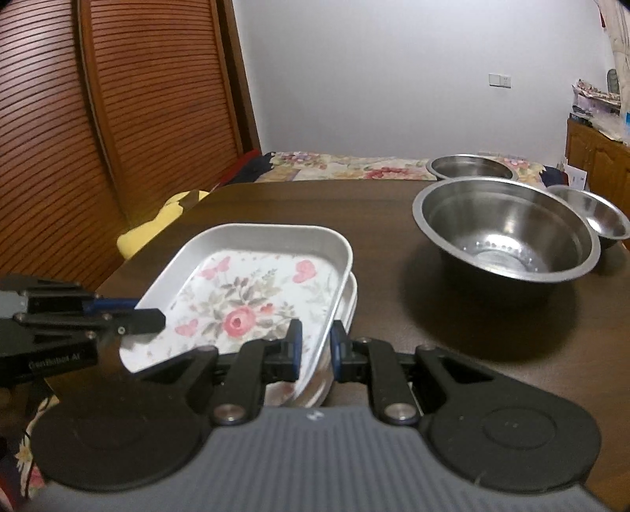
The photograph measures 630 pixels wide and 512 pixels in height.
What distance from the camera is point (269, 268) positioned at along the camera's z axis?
18.8cm

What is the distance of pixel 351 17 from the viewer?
1.486 metres

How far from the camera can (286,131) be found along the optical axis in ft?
7.226

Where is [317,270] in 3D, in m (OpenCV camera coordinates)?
(0.000, 0.008, 0.180)

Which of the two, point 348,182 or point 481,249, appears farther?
point 348,182

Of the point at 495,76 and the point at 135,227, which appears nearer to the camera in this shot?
the point at 135,227

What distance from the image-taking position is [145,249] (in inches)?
14.78

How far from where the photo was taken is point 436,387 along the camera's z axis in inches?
2.66

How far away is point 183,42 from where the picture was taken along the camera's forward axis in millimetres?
814

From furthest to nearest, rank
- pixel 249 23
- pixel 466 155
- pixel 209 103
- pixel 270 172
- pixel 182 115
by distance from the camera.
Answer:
pixel 249 23
pixel 270 172
pixel 209 103
pixel 182 115
pixel 466 155

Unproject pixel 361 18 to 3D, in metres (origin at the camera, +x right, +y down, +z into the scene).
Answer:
(0.298, -1.647, 1.477)

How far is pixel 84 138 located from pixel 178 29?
1.934 ft

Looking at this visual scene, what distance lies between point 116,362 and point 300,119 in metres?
2.232

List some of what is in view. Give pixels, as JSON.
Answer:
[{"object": "white tray", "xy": [349, 303]}]

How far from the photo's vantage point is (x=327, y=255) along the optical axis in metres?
0.184

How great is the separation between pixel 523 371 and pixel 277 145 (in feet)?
7.977

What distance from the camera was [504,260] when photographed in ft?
0.782

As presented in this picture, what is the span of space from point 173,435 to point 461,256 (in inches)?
6.96
